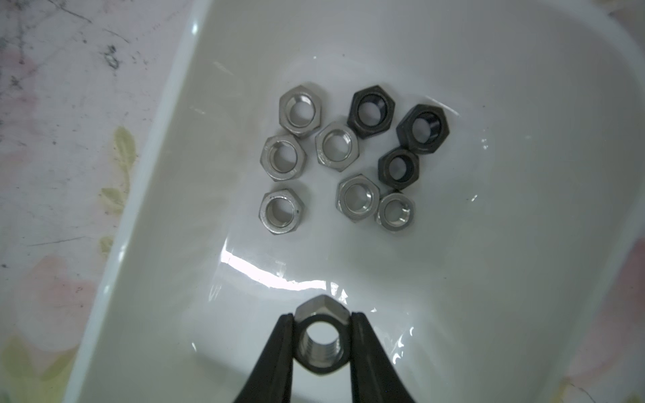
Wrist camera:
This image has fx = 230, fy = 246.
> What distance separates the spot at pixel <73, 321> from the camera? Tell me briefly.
Around 15.3 cm.
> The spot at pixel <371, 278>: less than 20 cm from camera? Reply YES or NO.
YES
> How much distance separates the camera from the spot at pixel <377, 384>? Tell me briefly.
About 6.0 cm.
